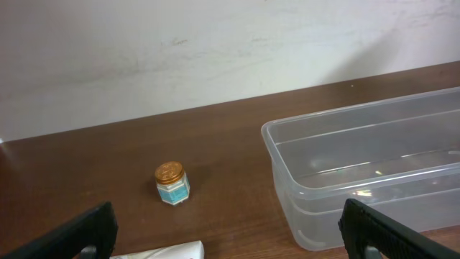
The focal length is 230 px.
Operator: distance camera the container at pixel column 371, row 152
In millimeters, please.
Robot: 340 mm
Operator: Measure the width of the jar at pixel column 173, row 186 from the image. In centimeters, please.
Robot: 4.2 cm
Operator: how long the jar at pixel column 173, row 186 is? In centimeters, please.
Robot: 5.9 cm
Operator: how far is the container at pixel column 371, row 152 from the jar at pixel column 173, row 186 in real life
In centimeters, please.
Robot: 28.8 cm
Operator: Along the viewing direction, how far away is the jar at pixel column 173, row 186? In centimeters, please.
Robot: 31.5 cm
